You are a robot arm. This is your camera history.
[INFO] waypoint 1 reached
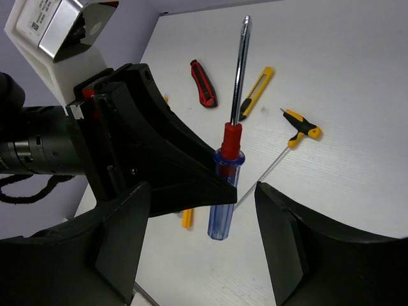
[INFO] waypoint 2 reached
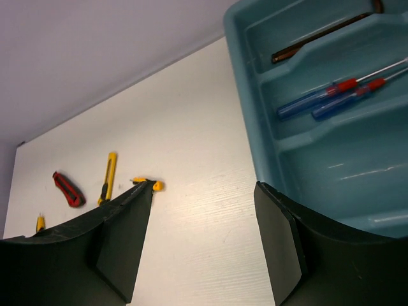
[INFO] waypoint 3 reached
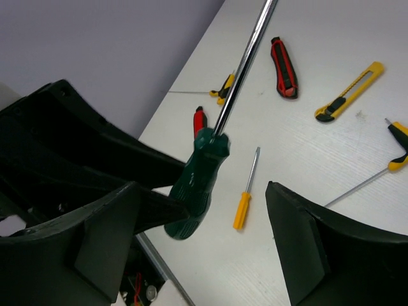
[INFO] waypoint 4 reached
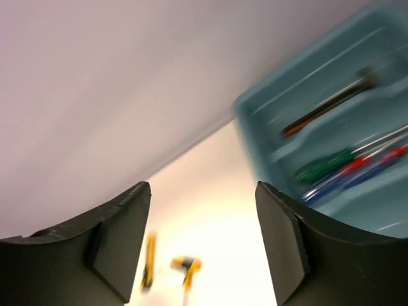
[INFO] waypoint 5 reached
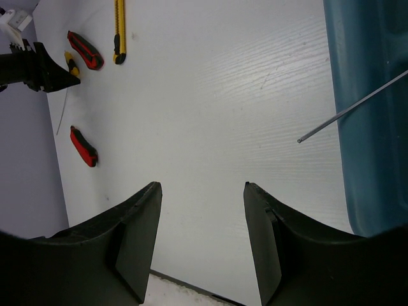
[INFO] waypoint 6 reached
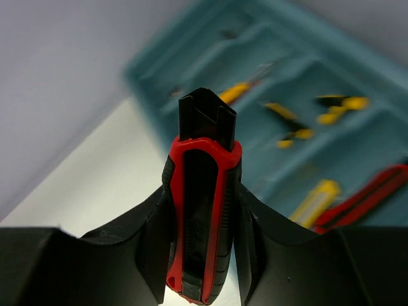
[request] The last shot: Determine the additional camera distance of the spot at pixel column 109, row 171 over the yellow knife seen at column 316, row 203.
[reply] 24 cm
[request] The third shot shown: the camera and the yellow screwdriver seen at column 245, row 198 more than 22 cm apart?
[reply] yep
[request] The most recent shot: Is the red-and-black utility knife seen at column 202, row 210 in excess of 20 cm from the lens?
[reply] nope
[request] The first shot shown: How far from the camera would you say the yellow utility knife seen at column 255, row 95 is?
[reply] 51 cm
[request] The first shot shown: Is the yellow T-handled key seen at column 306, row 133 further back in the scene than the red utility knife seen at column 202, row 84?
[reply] nope
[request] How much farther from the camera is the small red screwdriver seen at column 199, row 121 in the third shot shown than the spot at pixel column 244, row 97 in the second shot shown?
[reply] 22 cm
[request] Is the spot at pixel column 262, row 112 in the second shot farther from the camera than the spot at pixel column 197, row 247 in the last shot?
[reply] yep
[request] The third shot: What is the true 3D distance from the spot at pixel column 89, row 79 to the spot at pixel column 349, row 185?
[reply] 60 cm
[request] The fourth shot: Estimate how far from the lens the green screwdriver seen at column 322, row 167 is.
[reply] 40 cm
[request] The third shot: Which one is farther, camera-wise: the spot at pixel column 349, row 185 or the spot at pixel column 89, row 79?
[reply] the spot at pixel column 89, row 79
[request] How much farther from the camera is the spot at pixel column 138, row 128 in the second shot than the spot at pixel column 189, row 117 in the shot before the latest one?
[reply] 21 cm
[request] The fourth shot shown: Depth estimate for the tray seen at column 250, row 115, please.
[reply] 49 cm
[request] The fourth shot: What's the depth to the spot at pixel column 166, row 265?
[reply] 57 cm
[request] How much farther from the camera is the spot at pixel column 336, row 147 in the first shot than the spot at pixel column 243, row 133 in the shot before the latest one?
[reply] 8 cm
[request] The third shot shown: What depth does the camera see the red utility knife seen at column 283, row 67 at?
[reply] 49 cm
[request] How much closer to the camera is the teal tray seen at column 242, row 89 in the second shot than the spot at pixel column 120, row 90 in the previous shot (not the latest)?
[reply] 12 cm
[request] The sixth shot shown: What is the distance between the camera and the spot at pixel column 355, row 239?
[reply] 3 cm
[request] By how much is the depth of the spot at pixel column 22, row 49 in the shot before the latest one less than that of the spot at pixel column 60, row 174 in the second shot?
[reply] 17 cm
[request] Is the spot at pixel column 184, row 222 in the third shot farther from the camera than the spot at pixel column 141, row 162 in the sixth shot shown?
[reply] nope
